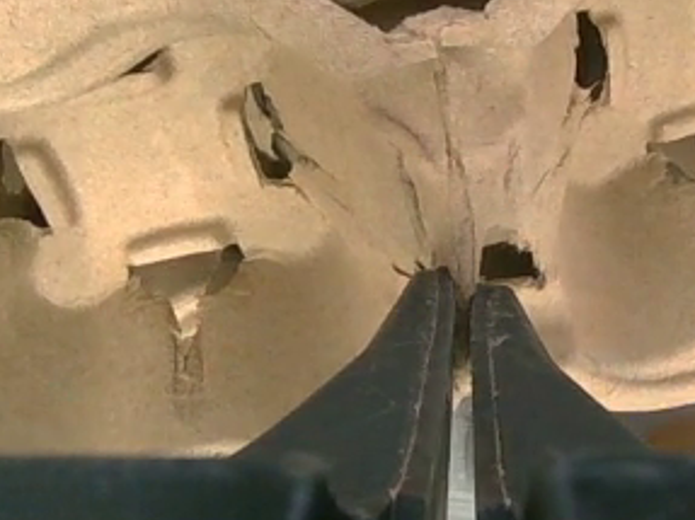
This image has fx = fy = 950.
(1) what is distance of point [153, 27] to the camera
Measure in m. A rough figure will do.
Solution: 0.12
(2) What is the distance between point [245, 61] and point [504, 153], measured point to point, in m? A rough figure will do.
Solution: 0.05
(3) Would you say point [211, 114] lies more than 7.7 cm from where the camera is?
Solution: Yep
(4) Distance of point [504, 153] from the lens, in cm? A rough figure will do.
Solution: 13
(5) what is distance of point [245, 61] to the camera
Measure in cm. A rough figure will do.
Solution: 16
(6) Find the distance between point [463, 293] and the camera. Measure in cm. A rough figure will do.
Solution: 14
